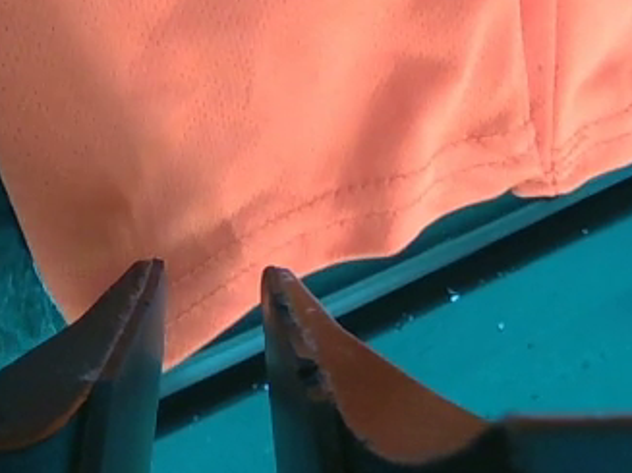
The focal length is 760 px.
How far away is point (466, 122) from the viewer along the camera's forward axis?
0.17 metres

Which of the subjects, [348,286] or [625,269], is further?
[625,269]

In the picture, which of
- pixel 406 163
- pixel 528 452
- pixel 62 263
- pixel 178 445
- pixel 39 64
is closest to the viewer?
pixel 528 452

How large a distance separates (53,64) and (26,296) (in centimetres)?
5.2

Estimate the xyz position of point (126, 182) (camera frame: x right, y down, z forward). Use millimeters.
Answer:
(-36, -10, 140)

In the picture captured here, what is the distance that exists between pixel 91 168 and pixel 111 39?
0.083 feet

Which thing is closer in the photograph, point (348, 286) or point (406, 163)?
point (406, 163)

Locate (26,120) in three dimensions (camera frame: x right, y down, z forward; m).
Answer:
(-0.051, -0.020, 0.125)

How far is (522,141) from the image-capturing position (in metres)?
0.18

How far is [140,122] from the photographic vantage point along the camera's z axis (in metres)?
0.13

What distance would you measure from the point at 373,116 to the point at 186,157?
43 millimetres

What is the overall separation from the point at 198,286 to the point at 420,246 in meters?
0.07

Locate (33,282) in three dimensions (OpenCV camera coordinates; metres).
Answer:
(-0.057, 0.010, 0.148)

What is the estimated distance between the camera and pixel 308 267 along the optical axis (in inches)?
6.78

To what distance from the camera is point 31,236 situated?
0.14 meters

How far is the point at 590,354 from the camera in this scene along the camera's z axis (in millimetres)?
280

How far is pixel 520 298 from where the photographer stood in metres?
0.24

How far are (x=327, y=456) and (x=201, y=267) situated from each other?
98 mm

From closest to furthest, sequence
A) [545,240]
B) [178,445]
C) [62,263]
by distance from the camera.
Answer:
[62,263] → [178,445] → [545,240]

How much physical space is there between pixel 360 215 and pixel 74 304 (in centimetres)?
6.5

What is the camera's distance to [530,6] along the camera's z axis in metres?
0.17

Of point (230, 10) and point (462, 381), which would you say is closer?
point (230, 10)

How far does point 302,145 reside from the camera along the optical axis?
15.7cm
